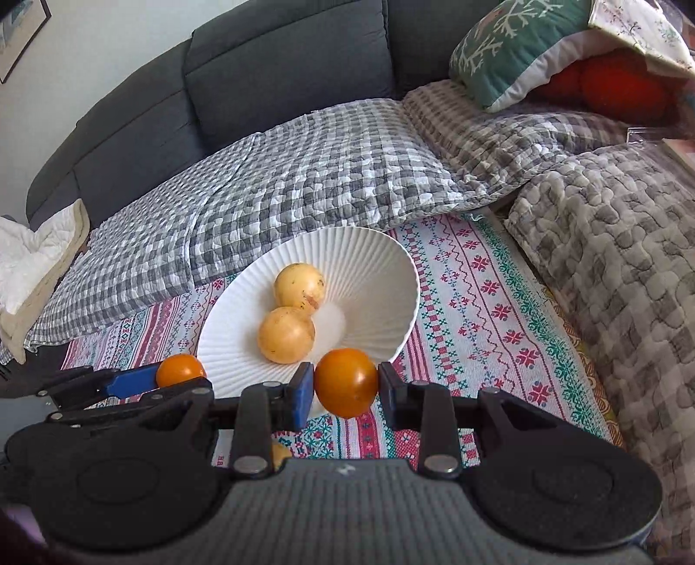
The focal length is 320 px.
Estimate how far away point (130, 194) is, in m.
0.849
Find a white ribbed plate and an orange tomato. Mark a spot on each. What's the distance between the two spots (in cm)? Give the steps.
White ribbed plate: at (368, 310), depth ≈ 27.7 cm
Orange tomato: at (346, 379), depth ≈ 13.4 cm
Difference across the image ≈ 2.9 cm
Depth difference = 27.7 - 13.4 = 14.3 cm
Distance = √(difference across the image² + depth difference²) = √(2.9² + 14.3²) = 14.6 cm
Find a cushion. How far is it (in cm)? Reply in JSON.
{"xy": [266, 63], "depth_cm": 64.5}
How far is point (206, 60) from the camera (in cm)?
67.1
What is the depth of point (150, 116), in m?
0.758
